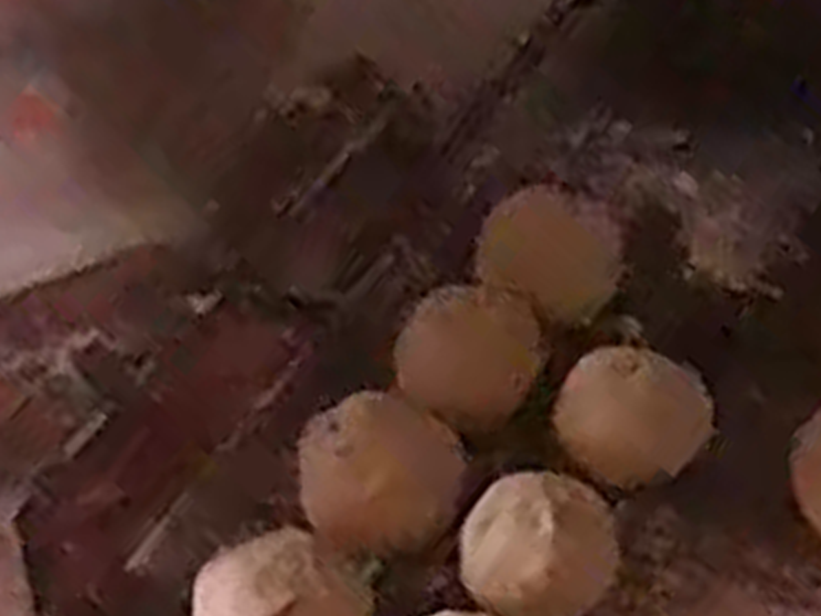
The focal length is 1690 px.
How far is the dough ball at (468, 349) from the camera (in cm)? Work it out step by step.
Edge pixels: (406, 318), (532, 392)
Actual size ≈ 5.1 cm
Apparent size = √((532 - 406)² + (392 - 318)²) = 146 px
Depth = focal length × actual size / apparent size = 1690 × 5.1 / 146 = 59.0 cm
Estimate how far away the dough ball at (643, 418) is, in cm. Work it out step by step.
Edge pixels: (551, 417), (715, 417)
Actual size ≈ 5.4 cm
Apparent size = 715 - 551 = 164 px
Depth = focal length × actual size / apparent size = 1690 × 5.4 / 164 = 55.6 cm
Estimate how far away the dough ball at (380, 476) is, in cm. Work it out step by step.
Edge pixels: (295, 476), (466, 476)
Actual size ≈ 5.5 cm
Apparent size = 466 - 295 = 171 px
Depth = focal length × actual size / apparent size = 1690 × 5.5 / 171 = 54.4 cm
